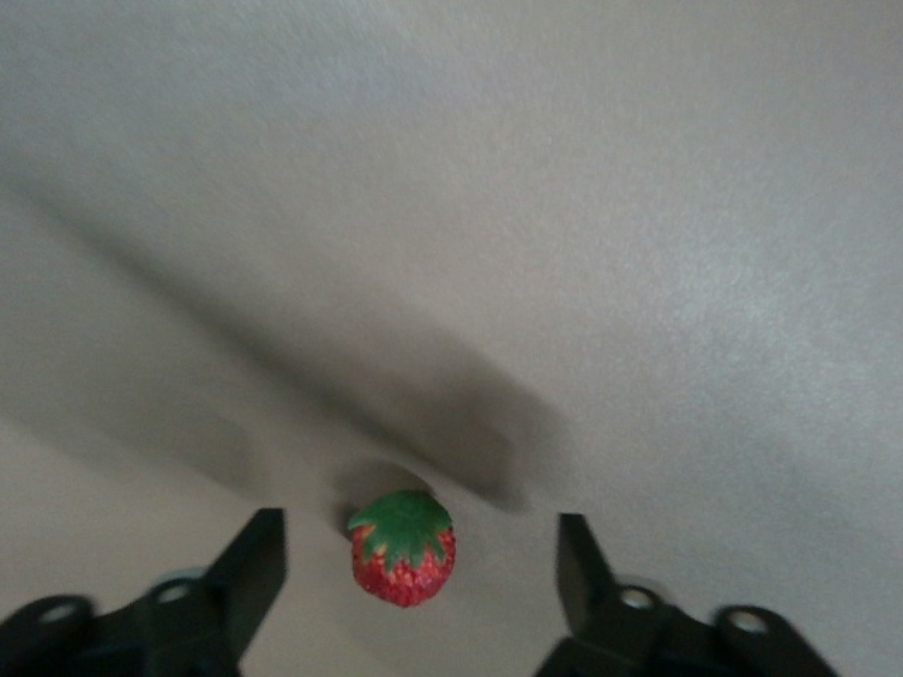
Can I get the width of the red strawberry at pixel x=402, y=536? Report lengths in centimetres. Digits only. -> 3.0
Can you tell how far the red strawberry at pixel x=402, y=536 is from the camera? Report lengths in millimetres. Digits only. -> 153
